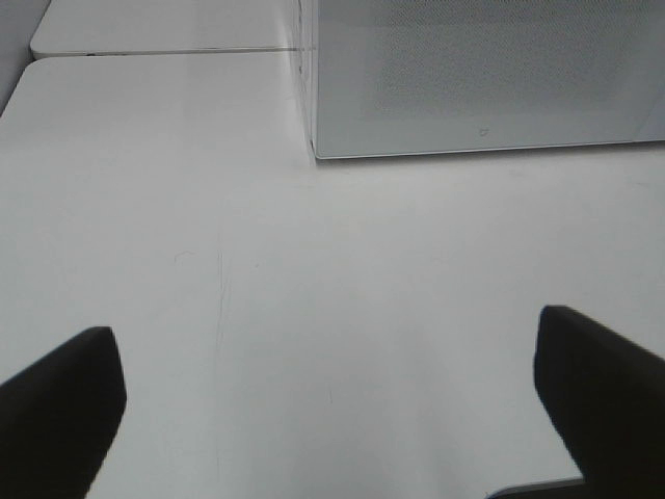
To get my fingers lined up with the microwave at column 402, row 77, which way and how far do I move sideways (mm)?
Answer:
right: 70
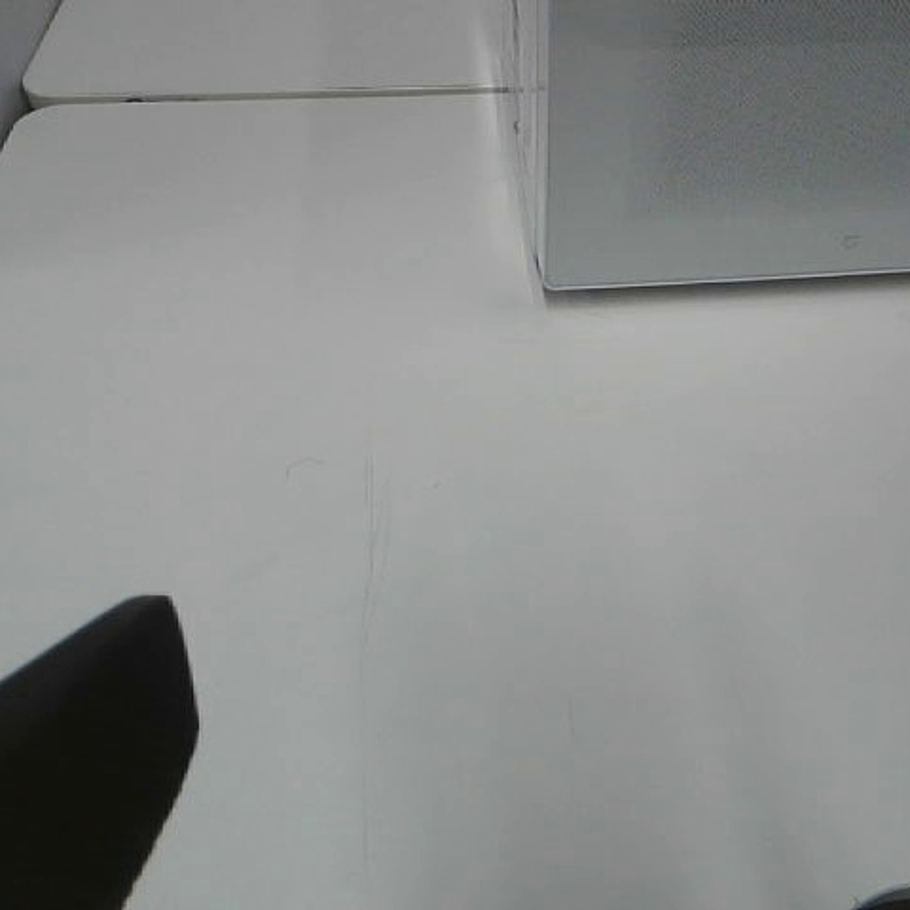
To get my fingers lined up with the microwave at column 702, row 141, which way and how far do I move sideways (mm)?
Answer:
right: 70
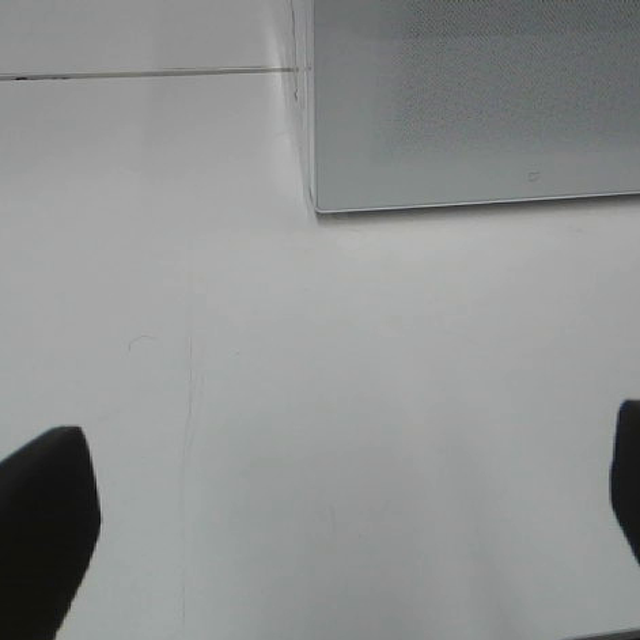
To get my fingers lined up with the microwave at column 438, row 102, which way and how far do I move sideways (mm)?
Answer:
right: 64
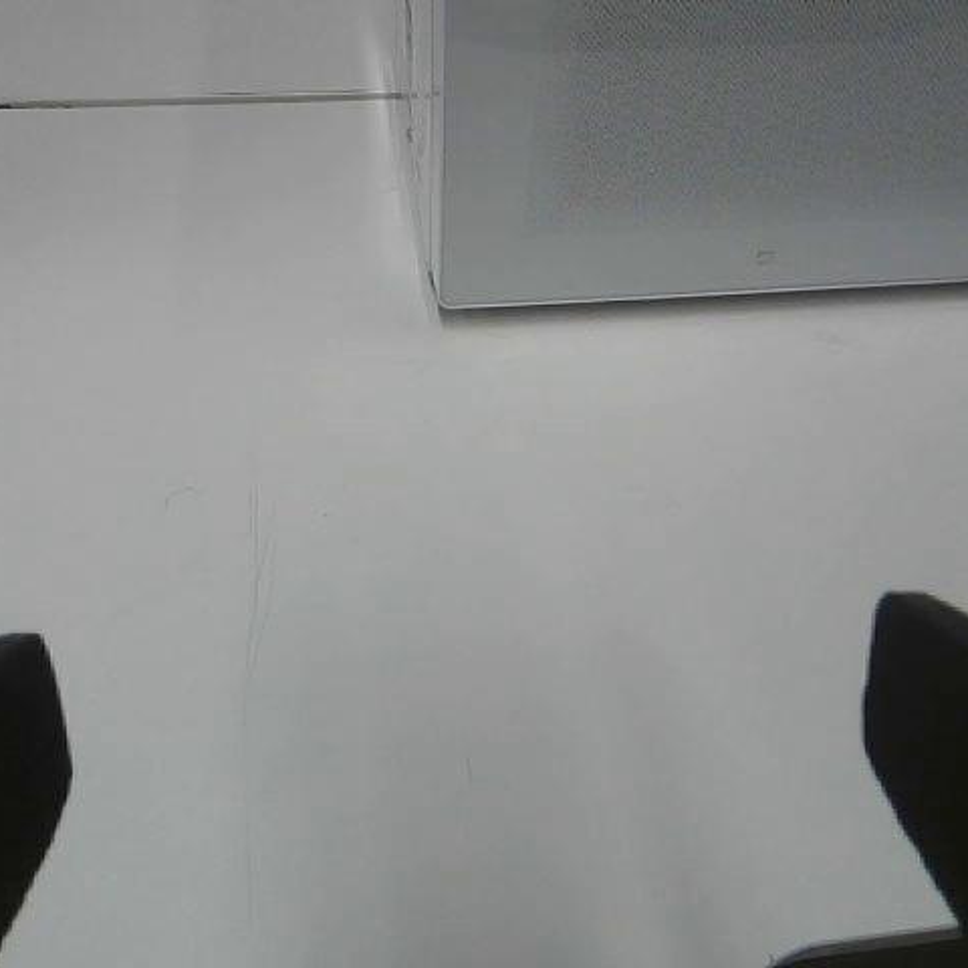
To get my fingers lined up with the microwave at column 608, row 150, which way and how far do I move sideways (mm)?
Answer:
right: 72
